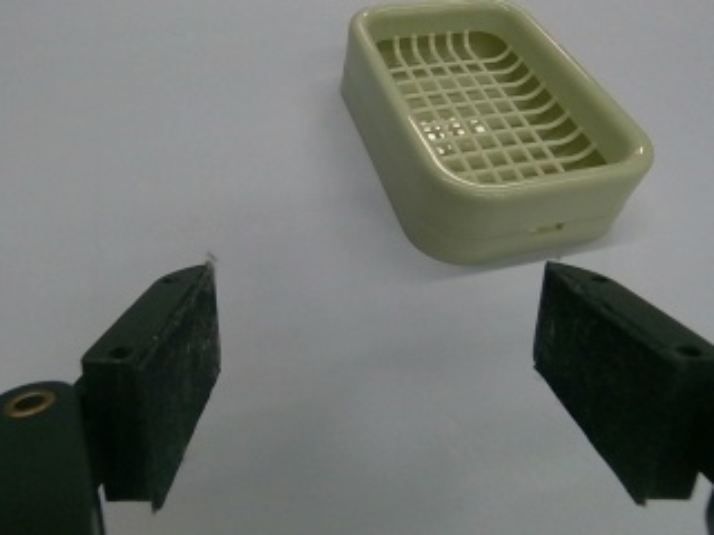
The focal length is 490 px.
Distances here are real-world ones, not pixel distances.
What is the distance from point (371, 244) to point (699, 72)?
0.217 m

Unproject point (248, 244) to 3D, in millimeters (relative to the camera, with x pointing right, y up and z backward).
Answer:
(-39, 8, -172)

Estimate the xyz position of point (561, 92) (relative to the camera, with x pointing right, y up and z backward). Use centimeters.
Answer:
(8.2, 7.1, -20.0)

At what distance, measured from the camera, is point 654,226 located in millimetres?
194

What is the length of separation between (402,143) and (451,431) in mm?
96

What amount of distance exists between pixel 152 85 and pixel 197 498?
7.21 inches

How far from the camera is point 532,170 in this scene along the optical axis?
0.184 metres

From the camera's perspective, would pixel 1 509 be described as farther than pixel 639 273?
No

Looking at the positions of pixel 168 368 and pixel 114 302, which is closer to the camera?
pixel 168 368

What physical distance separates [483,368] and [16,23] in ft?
0.936

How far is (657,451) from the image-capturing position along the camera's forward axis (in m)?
0.072

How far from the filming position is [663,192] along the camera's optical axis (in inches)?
8.13

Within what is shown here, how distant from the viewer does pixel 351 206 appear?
0.612 ft

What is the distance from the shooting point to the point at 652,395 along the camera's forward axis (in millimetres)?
73

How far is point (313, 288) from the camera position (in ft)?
0.535

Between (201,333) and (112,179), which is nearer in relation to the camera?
(201,333)

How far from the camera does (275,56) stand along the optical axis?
9.53 inches
